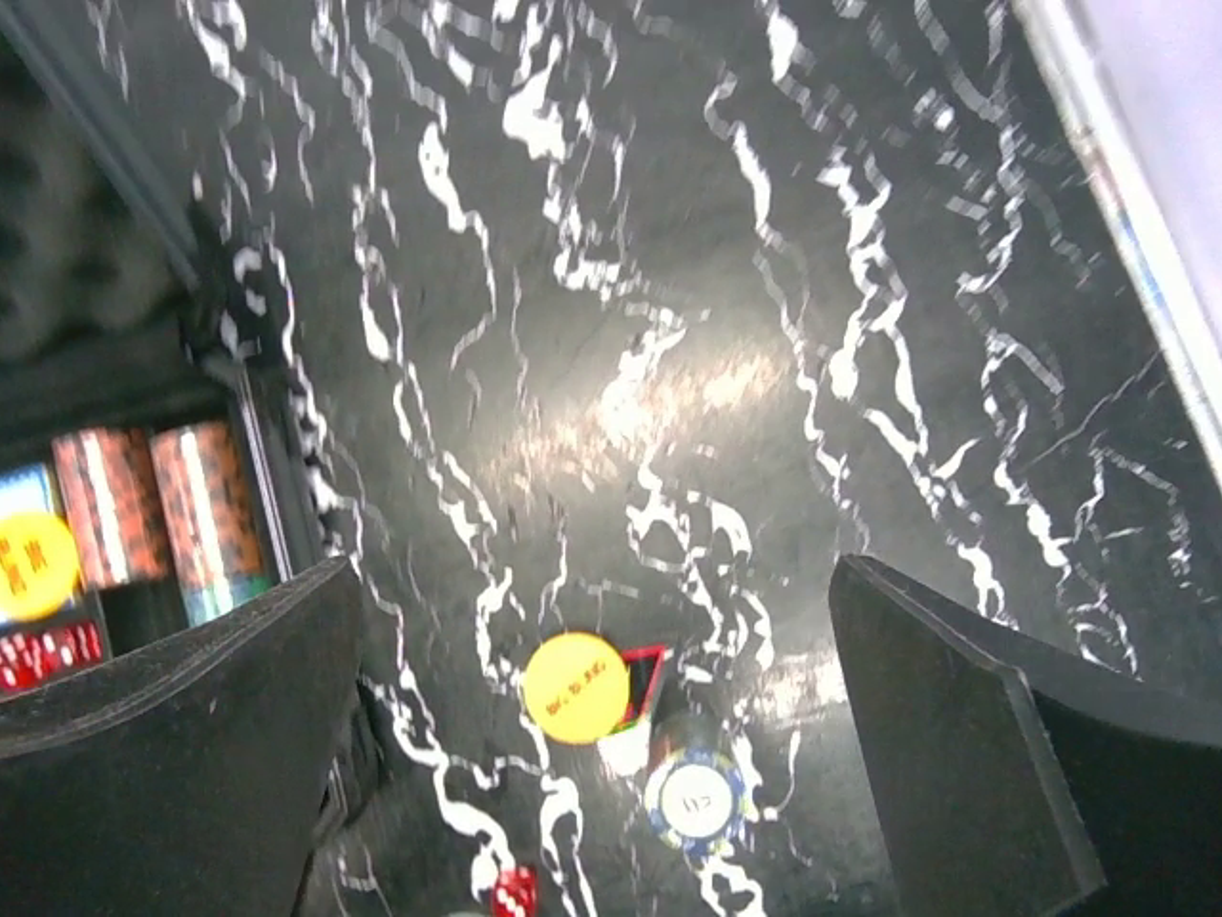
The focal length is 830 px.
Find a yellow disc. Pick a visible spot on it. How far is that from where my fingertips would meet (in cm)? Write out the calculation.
Where the fingertips would meet: pixel (564, 565), depth ≈ 14.9 cm
Yellow disc: pixel (575, 677), depth ≈ 37.5 cm
Forward = object depth - fingertip depth = 37.5 - 14.9 = 22.6 cm
Right of the fingertips ≈ -0.7 cm
Down from the fingertips ≈ 7.7 cm
Distance = √(forward² + right² + down²) = √(22.6² + (-0.7)² + 7.7²) = 23.9 cm
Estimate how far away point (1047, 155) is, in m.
0.387
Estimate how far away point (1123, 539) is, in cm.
37.4
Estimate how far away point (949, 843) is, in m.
0.098
